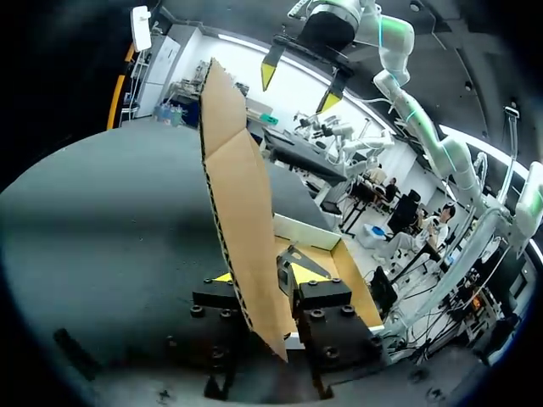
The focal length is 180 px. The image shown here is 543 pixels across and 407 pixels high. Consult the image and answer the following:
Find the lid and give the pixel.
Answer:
[241,194]

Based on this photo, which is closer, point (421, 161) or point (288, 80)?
point (288, 80)

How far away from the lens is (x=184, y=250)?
0.192 m

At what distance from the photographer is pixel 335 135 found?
142.3 centimetres

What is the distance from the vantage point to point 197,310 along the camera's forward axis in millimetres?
63

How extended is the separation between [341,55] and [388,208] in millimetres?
6085

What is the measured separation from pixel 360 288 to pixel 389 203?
19.672 feet

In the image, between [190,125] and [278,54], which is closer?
[278,54]

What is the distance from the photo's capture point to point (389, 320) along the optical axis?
2.596 feet

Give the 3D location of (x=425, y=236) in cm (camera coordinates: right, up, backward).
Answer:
(212.8, -52.7, -178.7)

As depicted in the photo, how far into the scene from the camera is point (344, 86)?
0.214 meters

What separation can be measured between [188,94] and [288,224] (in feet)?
15.132

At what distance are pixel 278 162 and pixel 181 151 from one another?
3.345 ft

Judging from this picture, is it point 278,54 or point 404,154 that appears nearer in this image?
point 278,54

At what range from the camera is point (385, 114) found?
13.864ft

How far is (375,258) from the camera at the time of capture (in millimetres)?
2113

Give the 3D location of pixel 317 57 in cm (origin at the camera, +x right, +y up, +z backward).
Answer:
(6.9, 21.9, -20.5)

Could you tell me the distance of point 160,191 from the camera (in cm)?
25.9
